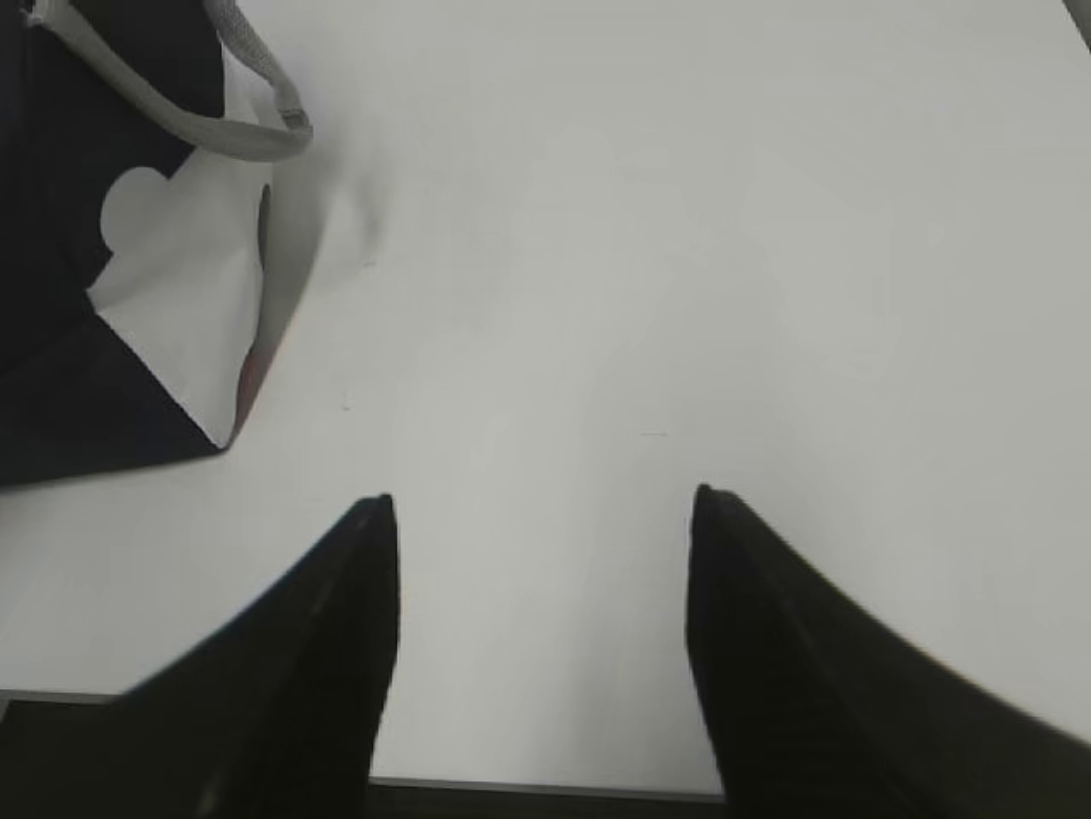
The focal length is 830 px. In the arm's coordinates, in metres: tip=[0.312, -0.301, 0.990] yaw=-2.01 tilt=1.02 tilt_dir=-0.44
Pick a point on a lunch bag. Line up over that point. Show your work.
Lunch bag: pixel (103, 256)
Spot straight below the gripper: (528, 793)
Offset right in the image ≈ -0.174 m
Offset up in the image ≈ 0.190 m
Image right, in the arm's axes = (cos(yaw), sin(yaw)) = (cos(-2.01), sin(-2.01)) = (-0.425, -0.905)
Image up, in the arm's axes = (-sin(yaw), cos(yaw)) = (0.905, -0.425)
Move = offset right · image right + offset up · image up = -0.174 · (-0.425, -0.905) + 0.190 · (0.905, -0.425) = (0.246, 0.077) m
Goal = tip + move = (0.312, -0.301) + (0.246, 0.077) = (0.558, -0.224) m
Length of the move = √(0.246² + 0.077²) = 0.258 m
Lined up to begin with (within 0.02 m)? 0.258 ≥ 0.02, so no
